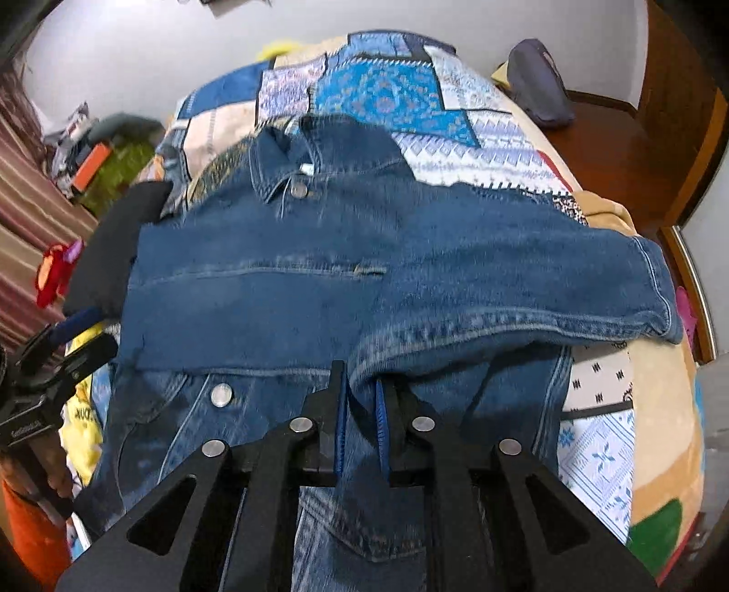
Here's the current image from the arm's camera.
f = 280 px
Query: Tell me how far into the scene the jacket @ (274, 291) sits, measured from the camera.
Options: 41.1 cm | 21.1 cm | 80.0 cm | 10.8 cm
Result: 21.1 cm
Query: Tell me how far into the scene the spot at (525, 173) sits, measured from the camera.
Options: 25.4 cm | 51.3 cm
Result: 25.4 cm
Query: Tell me how far into the scene the spot at (414, 183) sits, measured from the camera.
Options: 43.5 cm | 23.5 cm
Result: 23.5 cm
Query: Tell me how far into the scene the spot at (309, 102) sits, measured from the camera.
Options: 24.7 cm | 63.3 cm | 39.5 cm
Result: 39.5 cm
Query: Tell me how far into the scene the spot at (385, 169) sits, measured from the camera.
Options: 99.5 cm | 62.8 cm | 25.0 cm | 39.7 cm
Result: 25.0 cm
